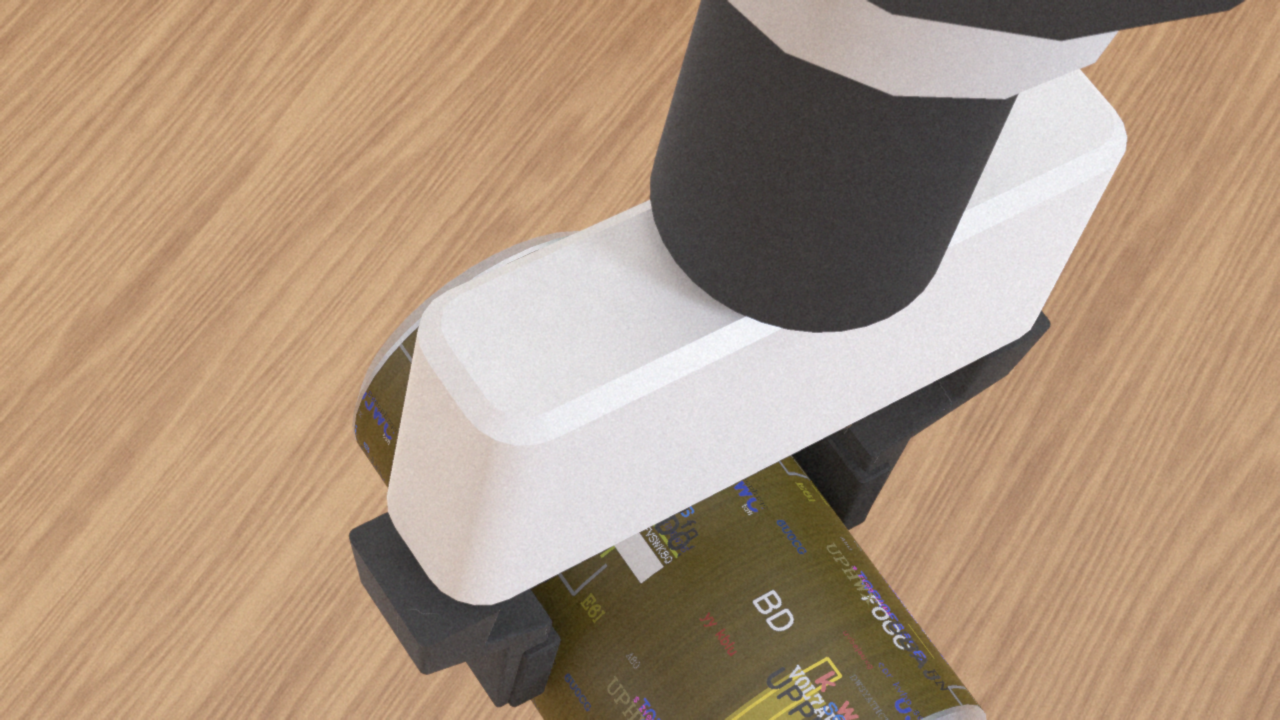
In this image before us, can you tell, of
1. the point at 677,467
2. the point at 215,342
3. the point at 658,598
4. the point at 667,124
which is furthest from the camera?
the point at 215,342

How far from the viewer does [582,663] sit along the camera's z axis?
1.569 ft

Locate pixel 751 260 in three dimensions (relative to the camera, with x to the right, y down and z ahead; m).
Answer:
(0.016, -0.014, 0.387)

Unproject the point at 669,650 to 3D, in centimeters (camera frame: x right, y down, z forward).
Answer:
(0.5, 5.0, 46.9)

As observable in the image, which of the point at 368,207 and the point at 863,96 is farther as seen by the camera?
the point at 368,207

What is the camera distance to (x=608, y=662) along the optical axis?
1.557ft

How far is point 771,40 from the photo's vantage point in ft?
1.159

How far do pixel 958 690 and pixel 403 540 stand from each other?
0.347ft

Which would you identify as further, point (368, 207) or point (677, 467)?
point (368, 207)

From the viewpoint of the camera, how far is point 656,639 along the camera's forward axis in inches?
18.53

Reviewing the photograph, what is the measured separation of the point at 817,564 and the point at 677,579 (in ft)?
0.084

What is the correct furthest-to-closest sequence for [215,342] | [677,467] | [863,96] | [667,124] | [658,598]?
[215,342] > [658,598] > [677,467] > [667,124] > [863,96]

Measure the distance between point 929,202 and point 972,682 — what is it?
1.120 m

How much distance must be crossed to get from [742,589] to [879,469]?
4.4 centimetres

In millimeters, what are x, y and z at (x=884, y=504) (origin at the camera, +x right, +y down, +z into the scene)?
(139, 82, 1547)

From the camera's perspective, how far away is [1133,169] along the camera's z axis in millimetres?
1718

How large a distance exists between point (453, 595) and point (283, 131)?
1.335 meters

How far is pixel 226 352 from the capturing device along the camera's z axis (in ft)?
5.297

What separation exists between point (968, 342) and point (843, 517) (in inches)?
2.49

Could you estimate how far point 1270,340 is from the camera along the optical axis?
162.8cm

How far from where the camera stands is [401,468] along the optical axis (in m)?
0.419

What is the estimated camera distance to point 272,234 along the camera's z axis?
167.6 cm

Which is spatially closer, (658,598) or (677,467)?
(677,467)
